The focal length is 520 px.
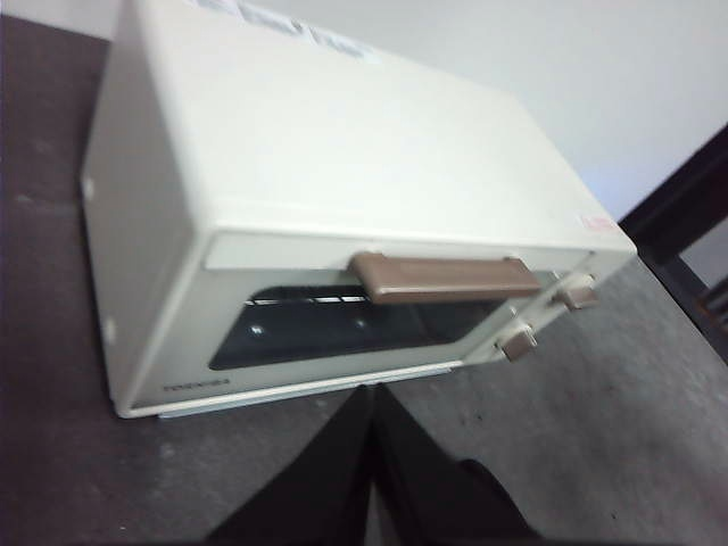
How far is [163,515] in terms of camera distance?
1.037ft

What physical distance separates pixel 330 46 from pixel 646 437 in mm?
578

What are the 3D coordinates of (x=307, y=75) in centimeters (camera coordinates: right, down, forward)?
(-4.0, -12.2, 32.0)

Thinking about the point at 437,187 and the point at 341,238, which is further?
the point at 437,187

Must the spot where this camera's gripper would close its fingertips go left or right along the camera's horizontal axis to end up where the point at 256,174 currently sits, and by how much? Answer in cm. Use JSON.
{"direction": "left", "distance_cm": 5.4}

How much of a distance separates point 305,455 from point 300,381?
30.5 cm

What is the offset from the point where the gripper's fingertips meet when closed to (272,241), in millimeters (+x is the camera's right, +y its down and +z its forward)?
(-45, -44, 104)

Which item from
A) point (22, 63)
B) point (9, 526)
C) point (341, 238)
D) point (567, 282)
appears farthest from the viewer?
point (22, 63)

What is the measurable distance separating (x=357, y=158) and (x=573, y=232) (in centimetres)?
17.9

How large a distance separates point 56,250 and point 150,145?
0.192m

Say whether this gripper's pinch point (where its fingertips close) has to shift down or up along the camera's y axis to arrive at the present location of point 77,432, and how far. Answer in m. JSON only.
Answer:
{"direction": "down", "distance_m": 0.069}

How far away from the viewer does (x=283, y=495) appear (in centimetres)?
7.7

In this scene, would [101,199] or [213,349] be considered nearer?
[213,349]

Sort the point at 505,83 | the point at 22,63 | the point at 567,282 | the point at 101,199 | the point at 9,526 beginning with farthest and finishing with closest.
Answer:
the point at 505,83
the point at 22,63
the point at 567,282
the point at 101,199
the point at 9,526

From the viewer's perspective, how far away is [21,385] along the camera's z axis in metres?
0.323

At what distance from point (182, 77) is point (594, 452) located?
540mm

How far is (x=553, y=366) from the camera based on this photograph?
2.066 ft

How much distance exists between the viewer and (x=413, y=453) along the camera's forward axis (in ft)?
0.281

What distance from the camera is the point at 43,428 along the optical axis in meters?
0.314

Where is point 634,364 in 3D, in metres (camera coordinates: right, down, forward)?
(0.370, 0.129, 0.735)

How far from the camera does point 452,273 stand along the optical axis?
28.8cm

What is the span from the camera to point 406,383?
1.601ft

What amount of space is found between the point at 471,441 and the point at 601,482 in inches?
6.54

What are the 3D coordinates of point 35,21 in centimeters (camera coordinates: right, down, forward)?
(-36.0, -27.0, 55.1)

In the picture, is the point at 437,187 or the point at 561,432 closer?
the point at 437,187

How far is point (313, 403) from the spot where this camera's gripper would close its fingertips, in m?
0.313

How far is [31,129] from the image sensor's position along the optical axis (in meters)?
0.456
